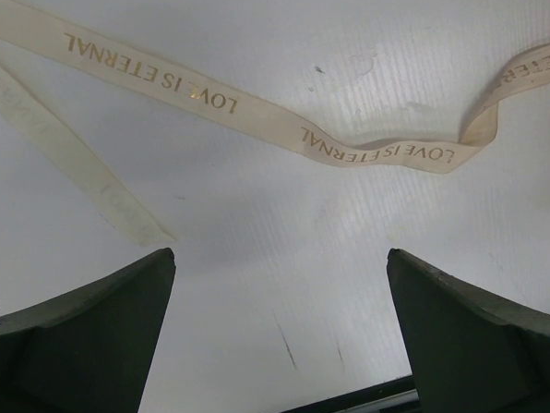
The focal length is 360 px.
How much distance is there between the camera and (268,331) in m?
0.297

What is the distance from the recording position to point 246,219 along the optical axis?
26.7 cm

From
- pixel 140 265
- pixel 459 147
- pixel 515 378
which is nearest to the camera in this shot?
pixel 515 378

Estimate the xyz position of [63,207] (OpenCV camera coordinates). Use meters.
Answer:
(-0.152, 0.001, 0.262)

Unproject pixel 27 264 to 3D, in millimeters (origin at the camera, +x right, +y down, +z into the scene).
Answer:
(-187, 44, 274)

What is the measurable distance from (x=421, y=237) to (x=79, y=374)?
248 millimetres

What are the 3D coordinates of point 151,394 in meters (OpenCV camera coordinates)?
(-0.108, 0.165, 0.314)

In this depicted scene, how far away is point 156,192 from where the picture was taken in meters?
0.260

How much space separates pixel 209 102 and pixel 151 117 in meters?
0.040

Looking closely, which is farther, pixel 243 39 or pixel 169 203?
pixel 169 203

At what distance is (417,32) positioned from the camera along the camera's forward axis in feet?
0.758

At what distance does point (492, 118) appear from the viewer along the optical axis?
0.248 m

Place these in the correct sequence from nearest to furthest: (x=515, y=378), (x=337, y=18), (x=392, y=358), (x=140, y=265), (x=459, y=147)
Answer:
(x=515, y=378) < (x=140, y=265) < (x=337, y=18) < (x=459, y=147) < (x=392, y=358)

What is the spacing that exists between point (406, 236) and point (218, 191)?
14.5 cm

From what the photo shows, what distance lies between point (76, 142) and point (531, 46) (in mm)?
310

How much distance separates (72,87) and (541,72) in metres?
0.311

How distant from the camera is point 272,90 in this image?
0.240m

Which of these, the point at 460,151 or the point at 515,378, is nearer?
the point at 515,378

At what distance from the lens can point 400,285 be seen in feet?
0.433

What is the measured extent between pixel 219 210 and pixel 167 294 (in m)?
0.126

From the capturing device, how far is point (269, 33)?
230 millimetres

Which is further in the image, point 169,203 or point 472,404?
point 169,203

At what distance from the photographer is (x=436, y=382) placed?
0.099m
